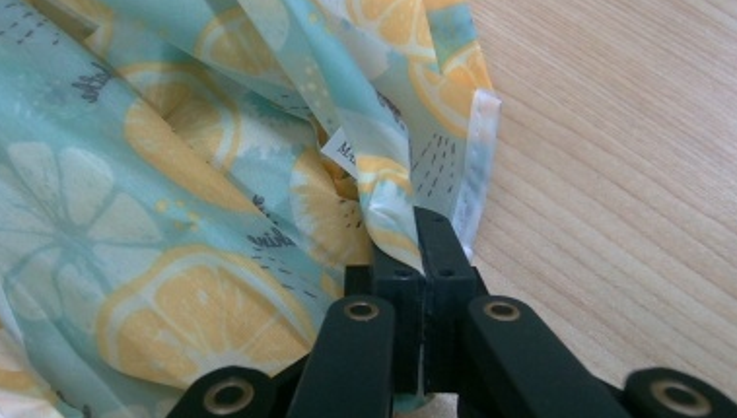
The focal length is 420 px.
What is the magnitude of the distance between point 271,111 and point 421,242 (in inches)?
2.23

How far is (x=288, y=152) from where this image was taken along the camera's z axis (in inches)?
4.34

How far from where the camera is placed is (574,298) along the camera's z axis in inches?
4.40

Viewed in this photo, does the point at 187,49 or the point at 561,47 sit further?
the point at 561,47

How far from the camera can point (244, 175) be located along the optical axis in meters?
0.108

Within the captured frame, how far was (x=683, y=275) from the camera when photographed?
11.5cm

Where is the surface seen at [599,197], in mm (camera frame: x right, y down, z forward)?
(68, -3, 124)

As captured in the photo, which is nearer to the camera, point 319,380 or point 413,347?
point 319,380

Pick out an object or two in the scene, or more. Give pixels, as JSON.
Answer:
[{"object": "film", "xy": [386, 207]}]

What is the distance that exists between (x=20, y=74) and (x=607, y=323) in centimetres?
15.8

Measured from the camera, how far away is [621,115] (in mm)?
136

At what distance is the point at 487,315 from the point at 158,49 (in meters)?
0.102

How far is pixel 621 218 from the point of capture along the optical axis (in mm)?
121

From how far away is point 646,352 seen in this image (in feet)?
0.351

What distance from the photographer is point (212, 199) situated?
9.8 centimetres

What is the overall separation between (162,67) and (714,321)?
0.525ft

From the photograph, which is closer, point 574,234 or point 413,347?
point 413,347

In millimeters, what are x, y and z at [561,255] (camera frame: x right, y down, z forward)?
(53, 13, 116)
